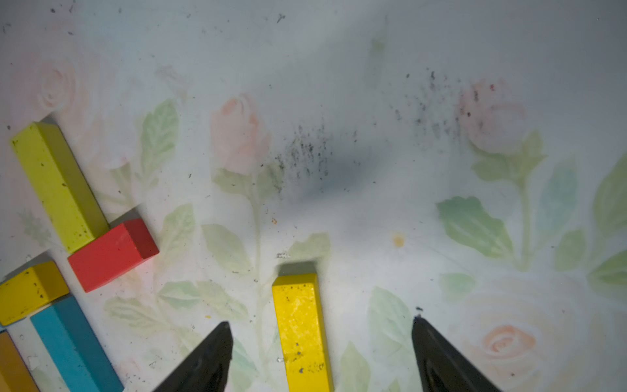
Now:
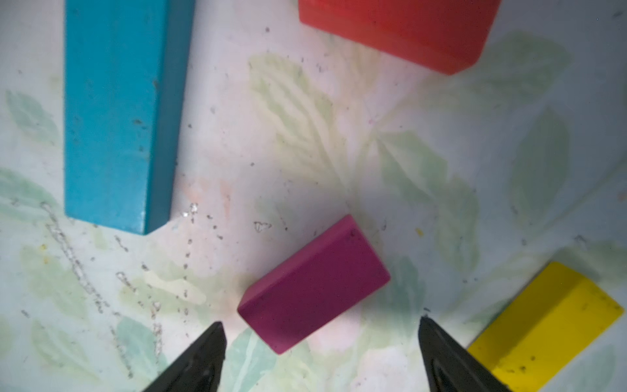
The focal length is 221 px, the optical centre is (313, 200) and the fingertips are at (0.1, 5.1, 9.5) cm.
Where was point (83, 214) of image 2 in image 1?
out of view
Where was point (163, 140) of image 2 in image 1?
[94, 362]
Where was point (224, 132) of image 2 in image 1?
[114, 339]
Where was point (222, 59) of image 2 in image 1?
[97, 315]
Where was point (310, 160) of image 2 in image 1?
[146, 324]
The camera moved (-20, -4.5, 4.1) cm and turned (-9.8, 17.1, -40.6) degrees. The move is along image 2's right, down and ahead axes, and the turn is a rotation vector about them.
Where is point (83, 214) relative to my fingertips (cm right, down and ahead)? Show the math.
Same point in image 1: out of view, so can't triangulate
Estimated depth ≈ 8.0 cm
Right of the camera = (x − centre x) × depth ÷ focal length = (83 − 313) × 8.0 ÷ 221 = -8.3 cm
Down from the camera = (y − centre y) × depth ÷ focal length = (214 − 200) × 8.0 ÷ 221 = 0.5 cm
Offset = (right, down, depth) − fingertips = (-8.3, 0.5, 8.0) − (0.1, 5.1, 9.5) = (-8.4, -4.6, -1.5) cm
Between the fingers? no
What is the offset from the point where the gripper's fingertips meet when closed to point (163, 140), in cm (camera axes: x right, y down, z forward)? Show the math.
Same point in image 1: (94, 362)
Lens distortion: small
With the camera's turn undone = (94, 362) rotated by (9.8, -17.1, 40.6) degrees = (-159, 95)
Disparity in x = -159 − 163 = -322 px
Pixels from centre = -159 − 313 = -472 px
Depth = (focal length × move right − pixels from centre × move ahead) ÷ disparity = (221 × (-20) − (-472) × 4.1) ÷ (-322) = (-4420 − (-1935.2)) ÷ (-322) = -2484.8 ÷ (-322) = 7.7 cm
Right of the camera = (x − centre x) × depth ÷ focal length = (163 − 313) × 7.7 ÷ 221 = -5.2 cm
Down from the camera = (y − centre y) × depth ÷ focal length = (140 − 200) × 7.7 ÷ 221 = -2.1 cm
Offset = (right, down, depth) − fingertips = (-5.2, -2.1, 7.7) − (0.1, 5.1, 9.5) = (-5.3, -7.2, -1.8) cm
Between the fingers? no
